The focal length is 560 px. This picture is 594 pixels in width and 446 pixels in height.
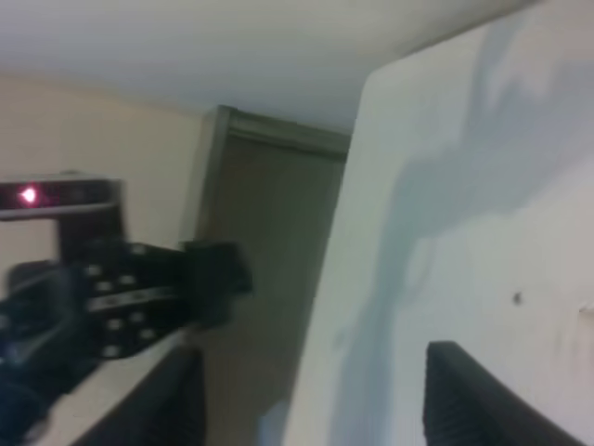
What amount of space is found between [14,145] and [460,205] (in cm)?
77.6

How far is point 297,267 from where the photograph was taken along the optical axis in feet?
3.73

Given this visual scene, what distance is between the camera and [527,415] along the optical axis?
87 millimetres

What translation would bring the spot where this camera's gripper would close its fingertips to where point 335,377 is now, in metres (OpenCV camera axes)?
(0.038, 0.143, 0.520)

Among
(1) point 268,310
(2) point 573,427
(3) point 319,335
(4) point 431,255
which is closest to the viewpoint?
(2) point 573,427

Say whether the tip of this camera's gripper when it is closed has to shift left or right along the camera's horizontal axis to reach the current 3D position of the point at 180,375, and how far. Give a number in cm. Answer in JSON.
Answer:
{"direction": "left", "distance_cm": 2.3}

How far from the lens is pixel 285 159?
1.10 meters

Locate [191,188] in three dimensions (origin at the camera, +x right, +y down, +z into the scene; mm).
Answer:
(-196, -66, 1031)

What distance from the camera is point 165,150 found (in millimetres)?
1016

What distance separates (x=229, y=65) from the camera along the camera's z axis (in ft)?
2.35

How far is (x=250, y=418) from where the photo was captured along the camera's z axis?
1.14m

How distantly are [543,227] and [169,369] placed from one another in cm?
31.9

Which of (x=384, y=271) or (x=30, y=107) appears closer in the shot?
(x=384, y=271)

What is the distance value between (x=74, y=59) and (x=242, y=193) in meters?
0.40

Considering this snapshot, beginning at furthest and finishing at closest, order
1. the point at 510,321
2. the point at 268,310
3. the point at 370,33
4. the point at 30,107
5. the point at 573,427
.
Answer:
the point at 268,310, the point at 30,107, the point at 370,33, the point at 510,321, the point at 573,427

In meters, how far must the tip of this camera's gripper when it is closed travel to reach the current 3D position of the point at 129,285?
0.20

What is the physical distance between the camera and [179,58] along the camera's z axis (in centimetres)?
71.2

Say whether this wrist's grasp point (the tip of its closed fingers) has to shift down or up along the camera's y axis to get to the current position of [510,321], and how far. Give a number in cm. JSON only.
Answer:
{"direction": "down", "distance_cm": 3.5}

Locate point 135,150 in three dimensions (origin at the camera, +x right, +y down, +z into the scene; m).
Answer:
(-0.289, -0.129, 0.999)

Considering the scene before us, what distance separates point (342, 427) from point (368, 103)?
0.38 m

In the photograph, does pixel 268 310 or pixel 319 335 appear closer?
pixel 319 335

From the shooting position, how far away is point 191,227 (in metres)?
1.02

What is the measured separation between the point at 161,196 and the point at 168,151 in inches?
3.20

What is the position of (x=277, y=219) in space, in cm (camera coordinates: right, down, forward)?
(-4.2, -0.9, 111.4)

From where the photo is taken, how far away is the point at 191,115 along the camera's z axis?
40.18 inches

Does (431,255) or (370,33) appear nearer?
(431,255)
